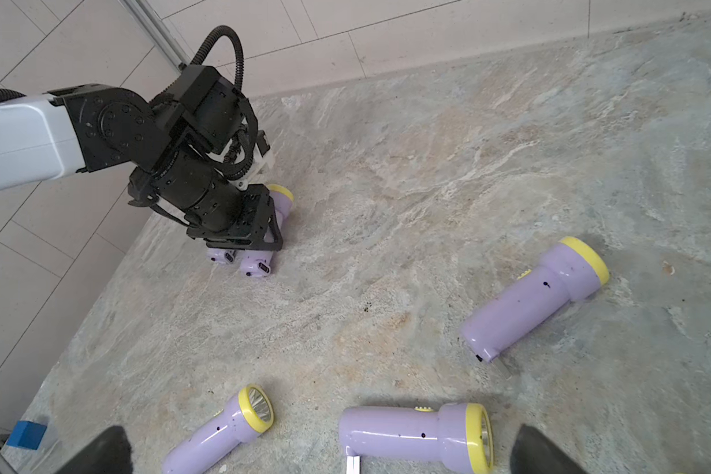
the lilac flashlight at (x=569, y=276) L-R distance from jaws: 20.6cm to the right
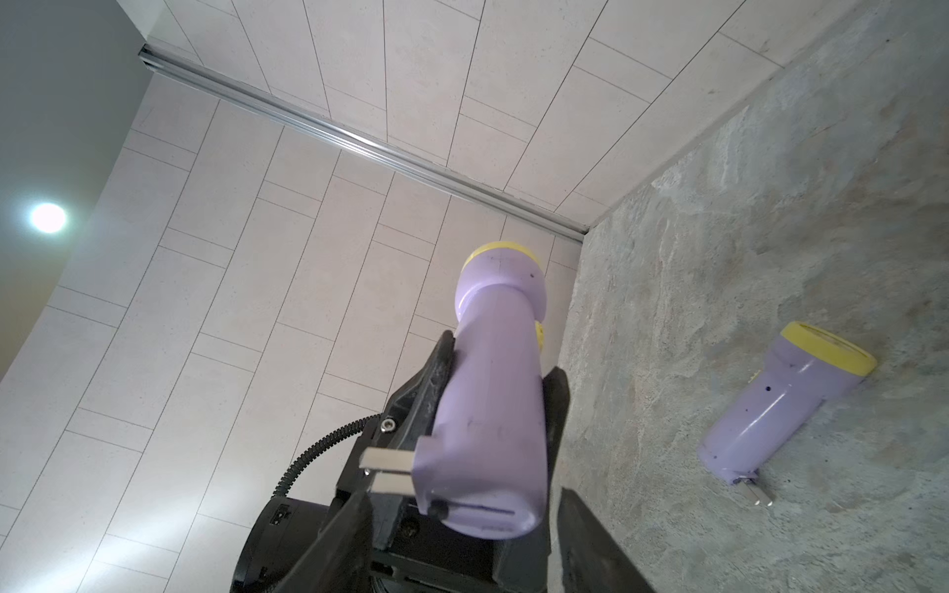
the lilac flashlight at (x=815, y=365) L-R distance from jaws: 23.3cm to the right
